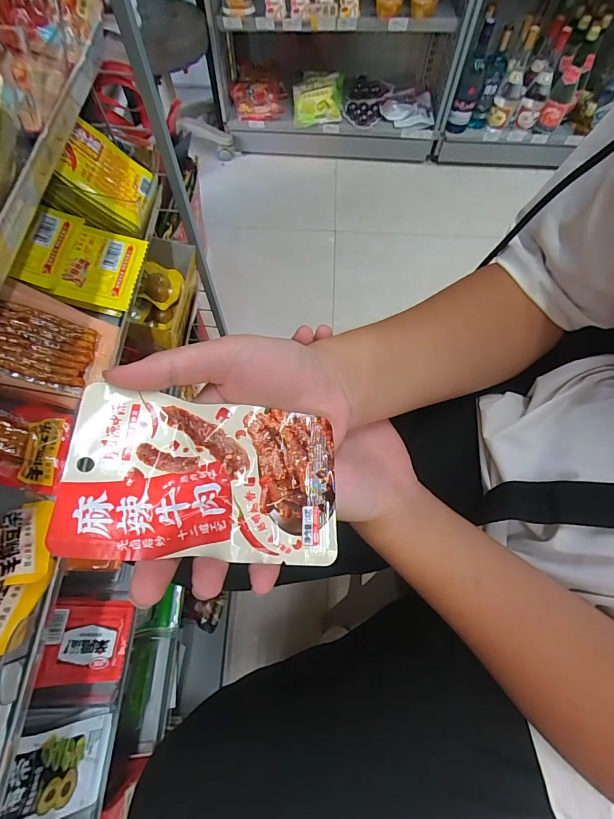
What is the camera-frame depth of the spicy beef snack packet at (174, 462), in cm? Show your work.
Edges: (62, 473), (335, 488)
Real span parallel to the image plane: about 14.8 cm
Apparent span = sqrt((335 - 62)^2 + (488 - 473)^2) = 273 px
Focal length: about 400 px
Depth = focal length * real span / apparent span = 400 * 14.8 / 273 = 21.7 cm
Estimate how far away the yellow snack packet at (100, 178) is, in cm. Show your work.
Edges: (61, 156), (153, 202)
Real span parallel to the image plane: about 10.5 cm
Apparent span = sqrt((153 - 61)^2 + (202 - 156)^2) = 103 px
Depth = focal length * real span / apparent span = 400 * 10.5 / 103 = 40.8 cm
